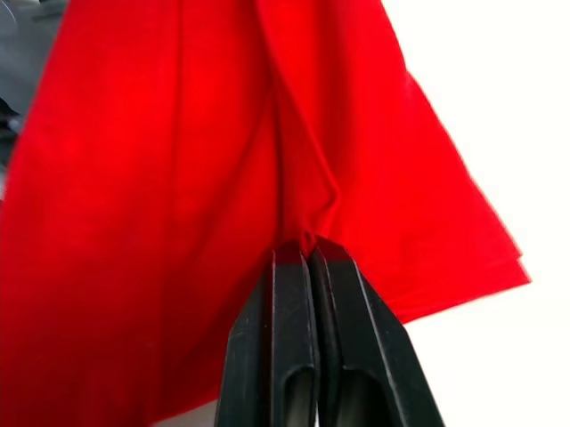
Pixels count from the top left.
Prompt: Estimate depth: the spot at pixel x=272, y=141.
Response: approx. 4.7 in

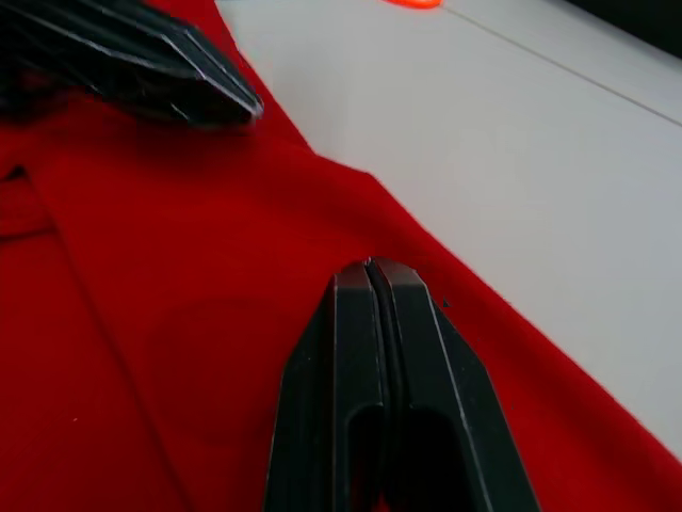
Prompt: Estimate depth: the spot at pixel x=258, y=134.
Response: approx. 5.4 in

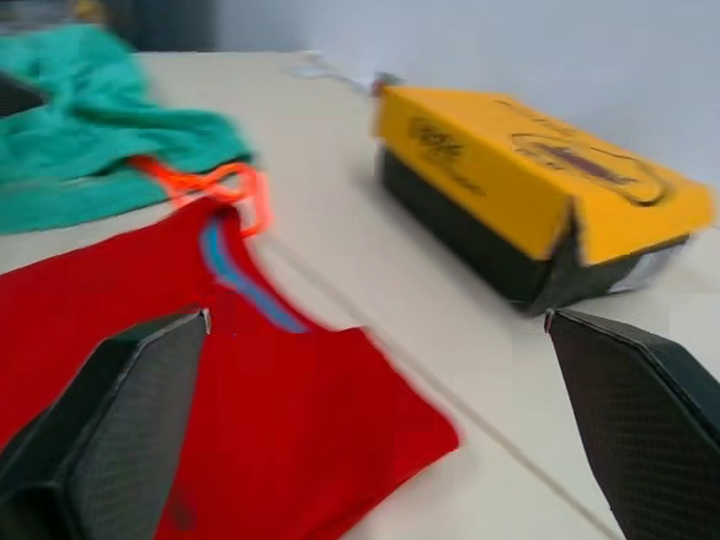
Prompt: Estimate depth: the spot at pixel x=350, y=287.
Response: approx. 11.6 in

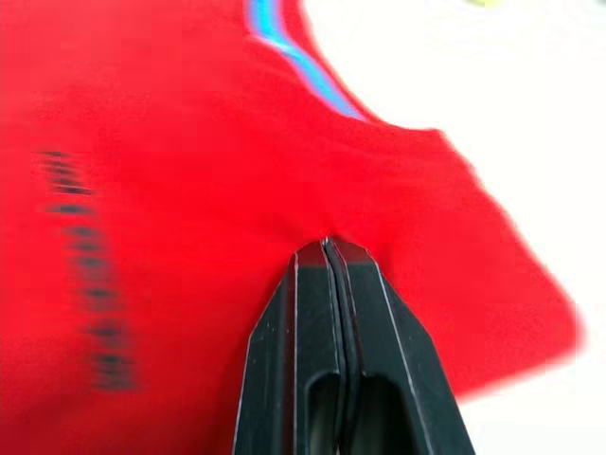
Prompt: Estimate depth: the spot at pixel x=472, y=172.
Response: approx. 4.9 in

